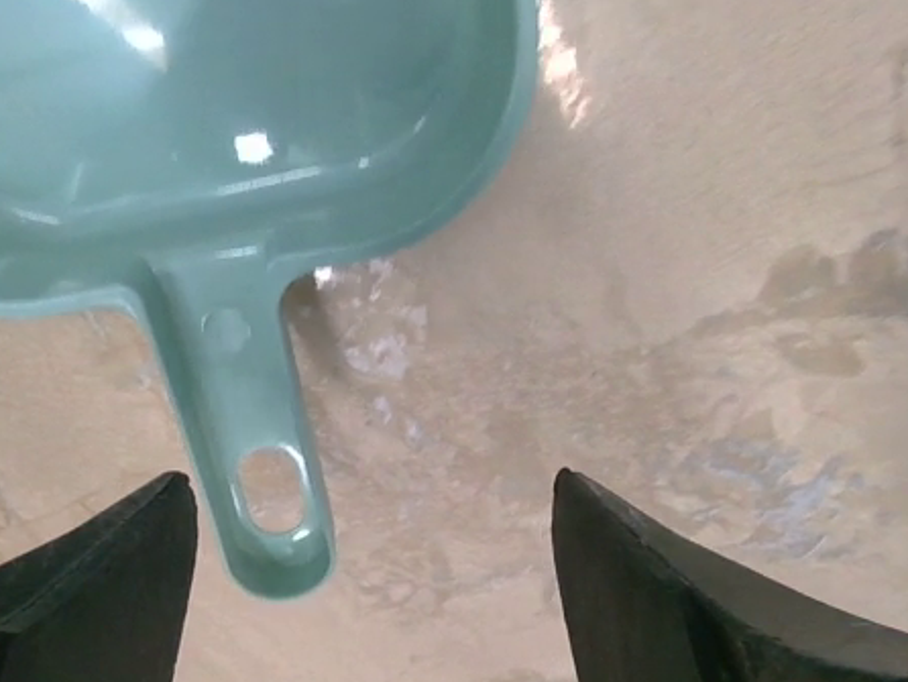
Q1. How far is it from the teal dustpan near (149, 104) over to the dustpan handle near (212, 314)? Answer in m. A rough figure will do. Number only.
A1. 0.05

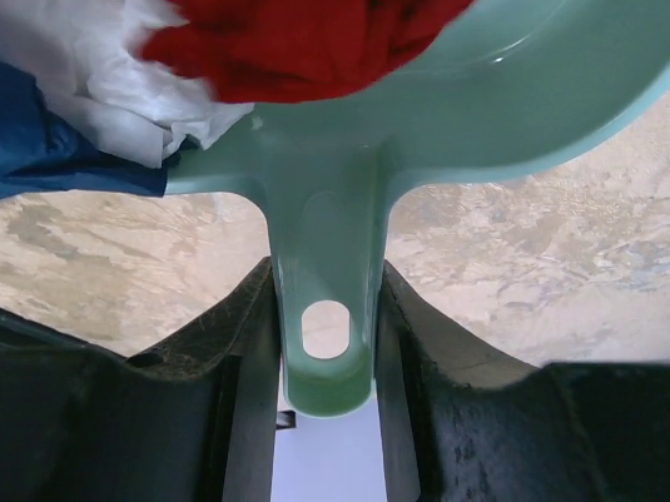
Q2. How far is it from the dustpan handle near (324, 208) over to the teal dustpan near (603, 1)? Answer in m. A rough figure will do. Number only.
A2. 0.07

